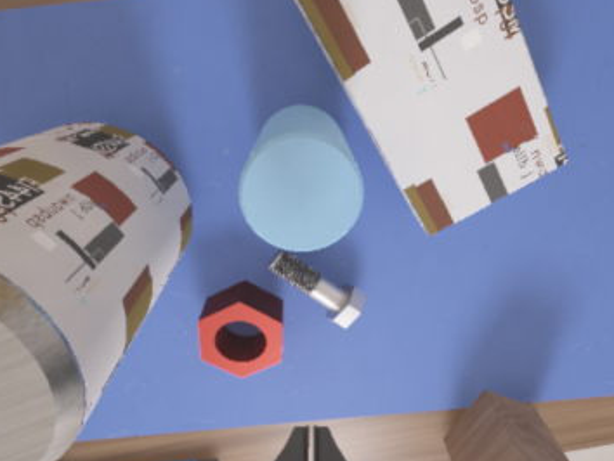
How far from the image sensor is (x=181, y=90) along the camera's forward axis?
0.547 ft

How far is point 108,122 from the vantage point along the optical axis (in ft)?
0.562

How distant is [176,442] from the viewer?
24.8cm

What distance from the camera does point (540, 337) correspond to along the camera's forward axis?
0.716 ft

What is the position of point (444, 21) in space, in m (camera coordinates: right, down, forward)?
(0.044, -0.067, 0.134)

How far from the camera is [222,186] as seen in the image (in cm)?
18.3

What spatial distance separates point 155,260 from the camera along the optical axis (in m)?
0.135

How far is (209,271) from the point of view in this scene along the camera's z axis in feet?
0.655

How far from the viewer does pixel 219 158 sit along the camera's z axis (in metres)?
0.178

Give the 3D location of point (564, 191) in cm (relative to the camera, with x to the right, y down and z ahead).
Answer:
(11.6, -1.7, 18.5)

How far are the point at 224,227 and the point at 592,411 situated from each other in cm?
24.3
